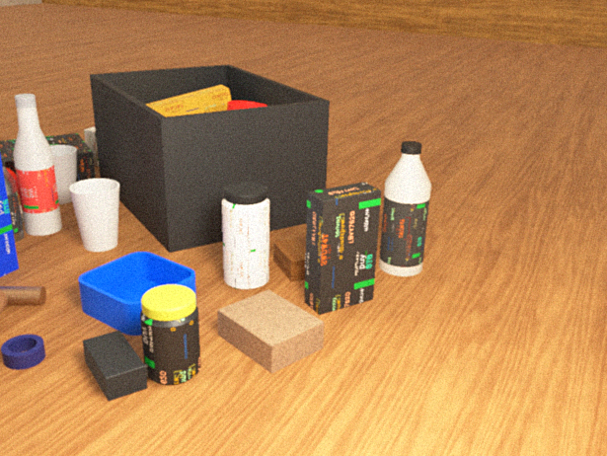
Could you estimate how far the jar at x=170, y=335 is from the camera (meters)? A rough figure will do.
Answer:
0.72 m
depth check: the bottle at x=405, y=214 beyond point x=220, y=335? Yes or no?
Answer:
Yes
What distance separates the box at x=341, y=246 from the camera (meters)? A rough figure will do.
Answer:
0.88 m
